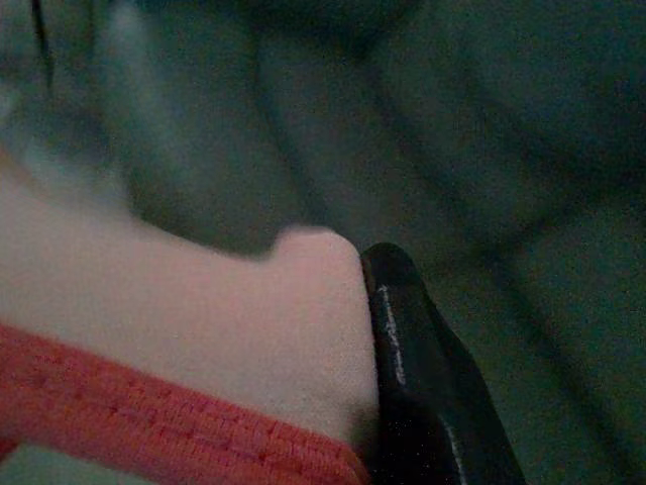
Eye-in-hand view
Check whether the distance from the camera to the spot at (x=382, y=283) exceeds 2 inches. Answer yes or no.
Yes.
how far away is the spot at (x=342, y=241) from the camera in this shot
Reply in plain English.
From the lens, the spot at (x=342, y=241) is about 3.6 inches away.
Give an estimate of the distance between the spot at (x=342, y=241) and the spot at (x=382, y=283). Reply in plain English.
The direct distance between the spot at (x=342, y=241) and the spot at (x=382, y=283) works out to 0.8 inches.
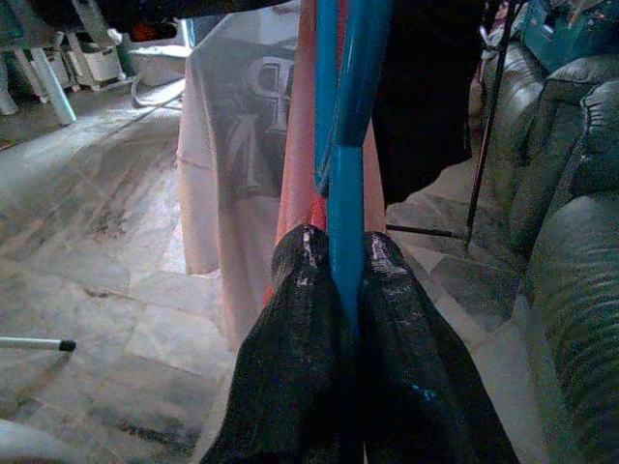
Check whether the distance from the camera to the spot at (x=346, y=394) exceeds 4 inches. Answer yes or no.
No.
how far away is the spot at (x=545, y=311) from the camera in this shot
Reply in plain English.
From the lens, the spot at (x=545, y=311) is about 25.4 inches away.
Give an estimate of the distance between the spot at (x=337, y=14) and the spot at (x=346, y=394). Reply in plain English.
The direct distance between the spot at (x=337, y=14) and the spot at (x=346, y=394) works out to 4.7 inches.
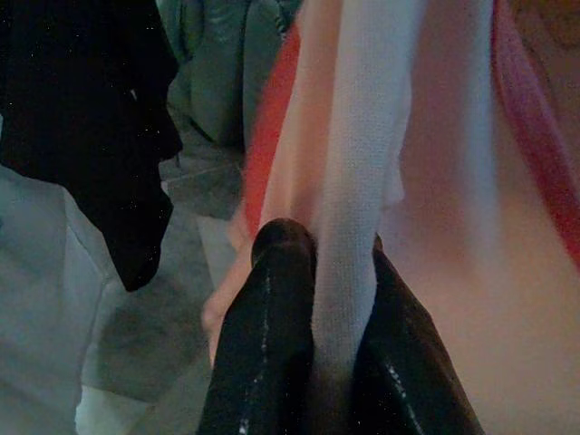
Check whether the distance from the camera to the spot at (x=30, y=191) exceeds 30 inches. Answer yes or no.
No.
how far away is the spot at (x=303, y=102) from the camera in this shot
Reply in plain English.
From the lens, the spot at (x=303, y=102) is about 3.7 inches away.
Give an estimate of the distance between the spot at (x=30, y=191) and the spot at (x=102, y=286). Reply in plain English.
The direct distance between the spot at (x=30, y=191) and the spot at (x=102, y=286) works out to 15.4 inches.
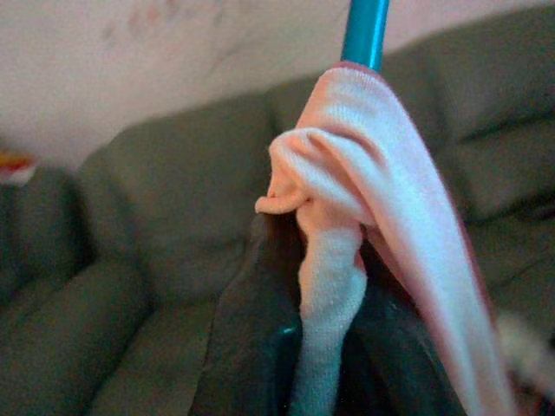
Check whether the distance from the camera to the spot at (x=343, y=99) exceeds 1 inch. Answer yes or no.
Yes.
how far away is the spot at (x=376, y=310) from the camera in this shot
Reply in plain English.
From the lens, the spot at (x=376, y=310) is about 2.4 inches away.
Give an estimate of the distance between the spot at (x=505, y=113) and the spot at (x=68, y=327). Reply in plain English.
The direct distance between the spot at (x=505, y=113) and the spot at (x=68, y=327) works out to 50.9 inches.
